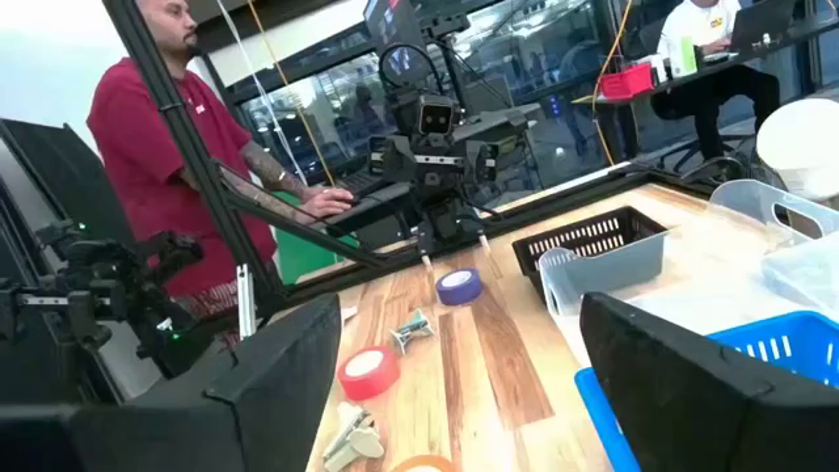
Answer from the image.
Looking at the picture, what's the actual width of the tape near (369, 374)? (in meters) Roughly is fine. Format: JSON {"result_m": 0.06}
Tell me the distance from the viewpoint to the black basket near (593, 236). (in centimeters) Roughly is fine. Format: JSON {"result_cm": 54}
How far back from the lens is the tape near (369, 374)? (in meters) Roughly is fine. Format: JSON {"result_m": 0.44}
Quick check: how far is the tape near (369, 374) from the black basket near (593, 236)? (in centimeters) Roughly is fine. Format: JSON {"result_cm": 32}
